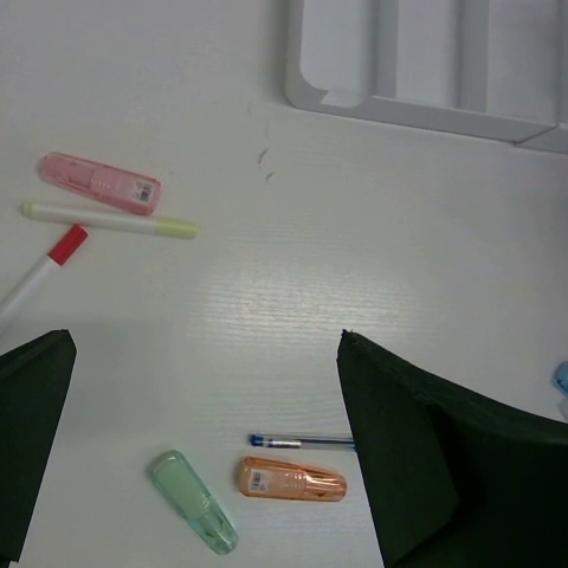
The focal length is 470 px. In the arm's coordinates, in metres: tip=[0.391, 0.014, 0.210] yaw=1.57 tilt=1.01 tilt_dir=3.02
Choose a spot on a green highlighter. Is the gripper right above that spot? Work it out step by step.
Green highlighter: at (174, 476)
Going straight down, the gripper lands at: (160, 344)
Error right in the image ~ 0.010 m
Error up in the image ~ -0.093 m
Image right, in the arm's axes = (cos(yaw), sin(yaw)) = (cos(1.57), sin(1.57)) = (0.001, 1.000)
Image up, in the arm's axes = (-sin(yaw), cos(yaw)) = (-1.000, 0.001)
Move = error right * image right + error up * image up = 0.010 * (0.001, 1.000) + (-0.093) * (-1.000, 0.001) = (0.093, 0.010) m
Goal = tip + move = (0.391, 0.014) + (0.093, 0.010) = (0.484, 0.024) m
Length of the move = sqrt(0.093**2 + 0.010**2) = 0.094 m
Lined up (within 0.02 m)? 0.094 >= 0.02, so no
